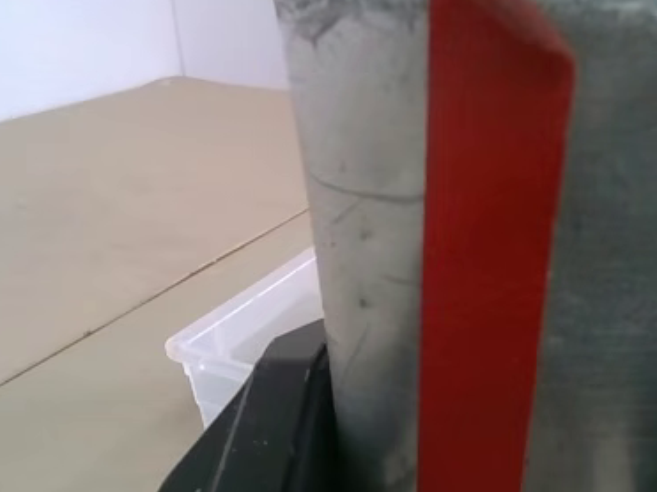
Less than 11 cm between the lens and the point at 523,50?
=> yep
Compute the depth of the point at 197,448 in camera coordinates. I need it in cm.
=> ~6.8 cm
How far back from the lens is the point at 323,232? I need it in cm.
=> ~6.4 cm
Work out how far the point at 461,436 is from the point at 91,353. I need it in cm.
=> ~29.8 cm
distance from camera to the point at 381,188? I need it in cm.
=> ~5.8 cm
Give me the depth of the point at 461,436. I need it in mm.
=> ~61 mm
